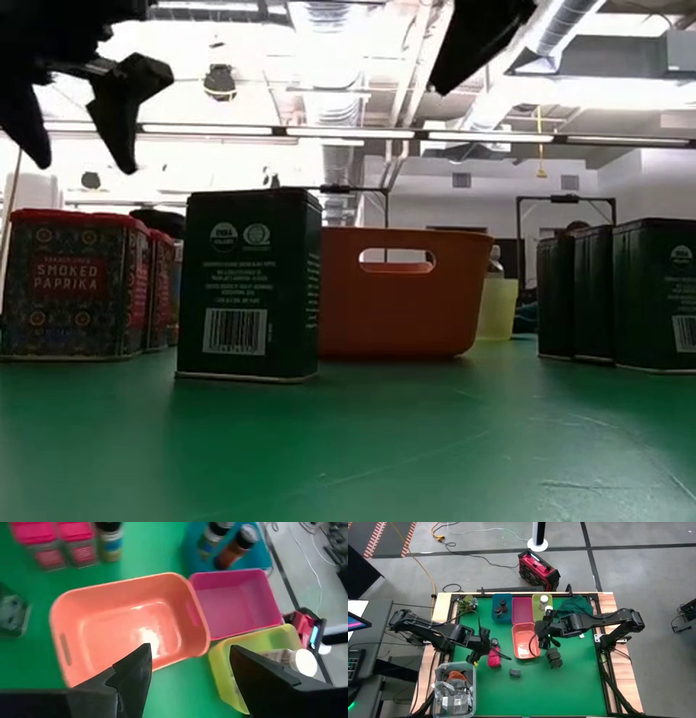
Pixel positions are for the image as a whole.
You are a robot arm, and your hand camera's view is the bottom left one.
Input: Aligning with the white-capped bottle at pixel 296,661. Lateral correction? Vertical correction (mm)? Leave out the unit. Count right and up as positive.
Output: (189, -107)
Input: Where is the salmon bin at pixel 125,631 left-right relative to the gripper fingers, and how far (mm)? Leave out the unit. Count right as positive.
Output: -102
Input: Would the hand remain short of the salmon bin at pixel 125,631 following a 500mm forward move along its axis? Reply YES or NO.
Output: NO
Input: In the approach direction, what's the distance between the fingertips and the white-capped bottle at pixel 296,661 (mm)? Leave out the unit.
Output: 151
